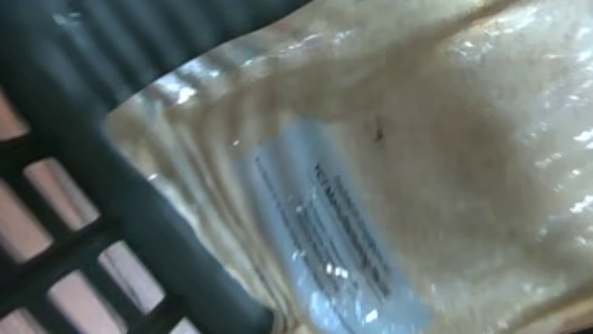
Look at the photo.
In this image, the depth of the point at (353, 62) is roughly 0.169 m.
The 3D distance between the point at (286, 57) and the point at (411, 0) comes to 0.043 m.
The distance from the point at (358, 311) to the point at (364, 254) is 0.019 m.
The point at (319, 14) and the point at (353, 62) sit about 0.019 m from each other.
